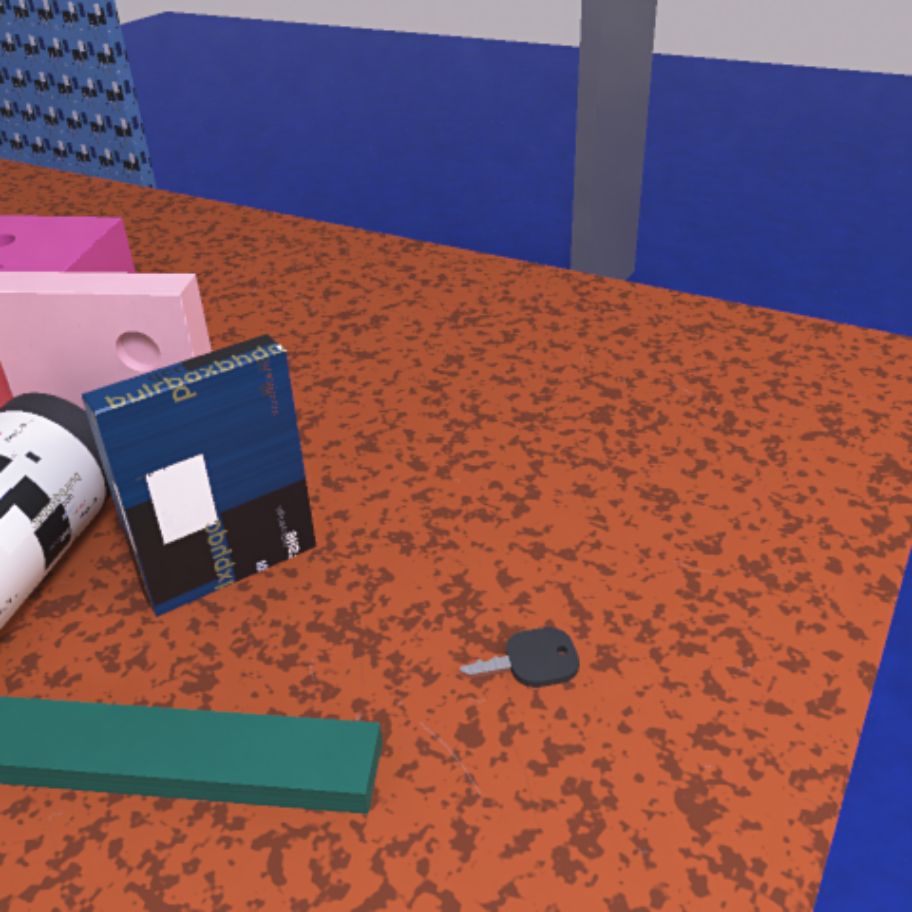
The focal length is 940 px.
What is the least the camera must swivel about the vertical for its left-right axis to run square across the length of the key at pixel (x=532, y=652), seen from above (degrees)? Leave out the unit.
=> 80
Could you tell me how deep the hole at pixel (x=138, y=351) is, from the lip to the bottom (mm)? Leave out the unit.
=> 6
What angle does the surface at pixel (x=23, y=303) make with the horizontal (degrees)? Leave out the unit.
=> 89
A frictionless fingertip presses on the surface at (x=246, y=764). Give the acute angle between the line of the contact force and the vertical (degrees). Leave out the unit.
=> 0
